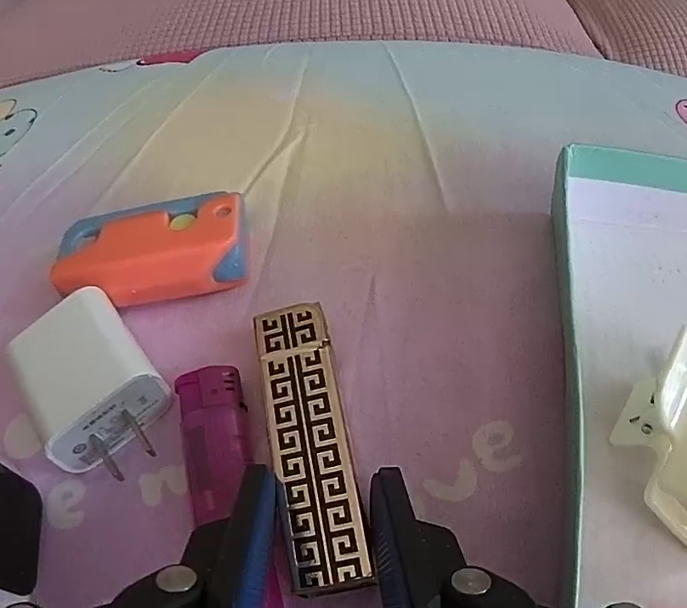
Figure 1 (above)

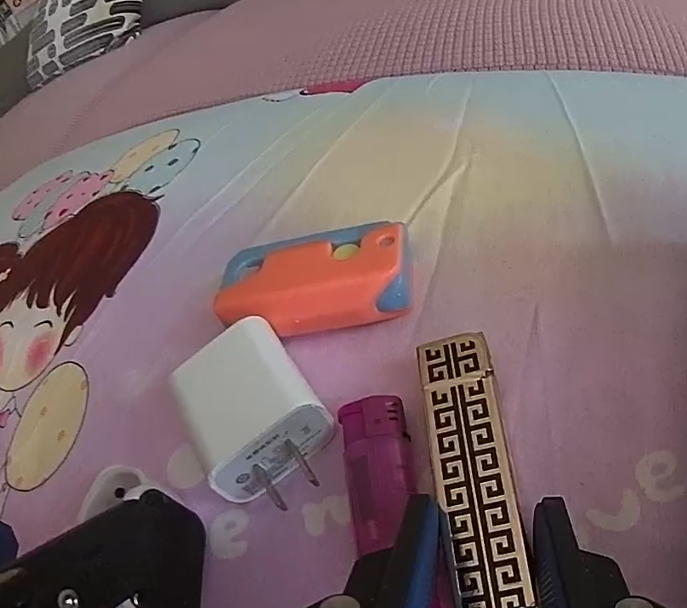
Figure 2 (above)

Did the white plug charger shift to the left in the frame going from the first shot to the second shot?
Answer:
No
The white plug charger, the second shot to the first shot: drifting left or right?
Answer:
Left
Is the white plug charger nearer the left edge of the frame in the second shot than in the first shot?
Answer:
No
